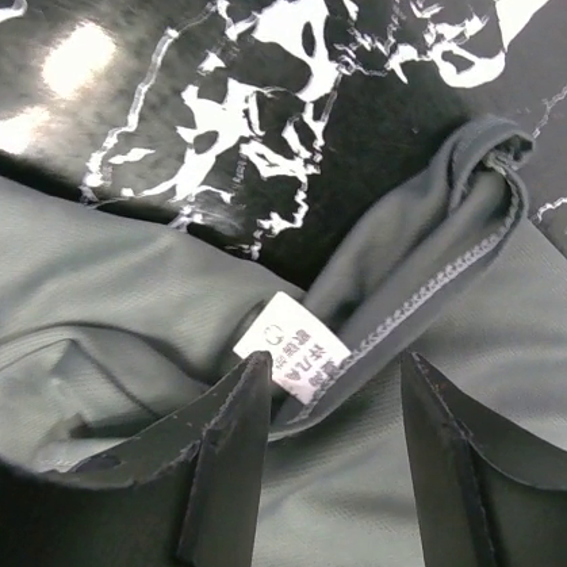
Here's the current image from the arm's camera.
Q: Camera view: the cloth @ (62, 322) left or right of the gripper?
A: left
